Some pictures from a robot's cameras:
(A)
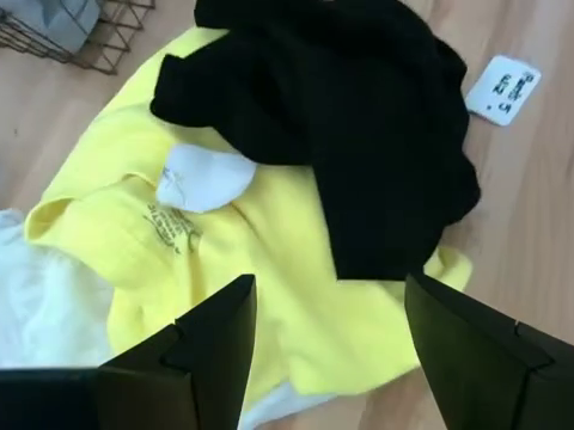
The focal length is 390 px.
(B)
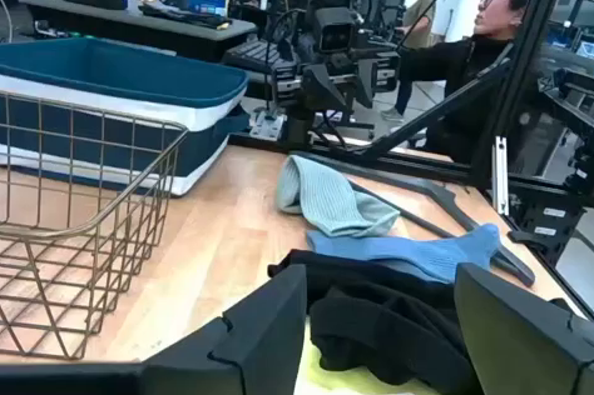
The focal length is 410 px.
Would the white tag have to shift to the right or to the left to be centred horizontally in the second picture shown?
Left

